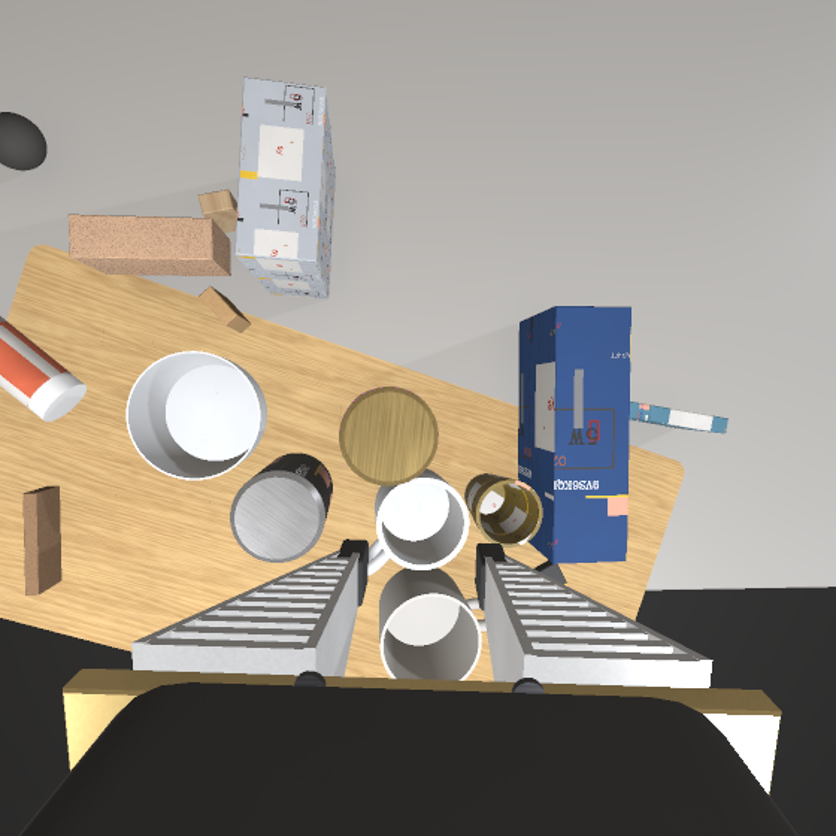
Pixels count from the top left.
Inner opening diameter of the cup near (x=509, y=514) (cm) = 4.9
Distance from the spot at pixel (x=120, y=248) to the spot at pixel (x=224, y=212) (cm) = 8.4
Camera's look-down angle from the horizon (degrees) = 83
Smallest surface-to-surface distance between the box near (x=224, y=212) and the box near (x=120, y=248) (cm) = 0.5
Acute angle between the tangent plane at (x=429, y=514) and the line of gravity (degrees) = 90
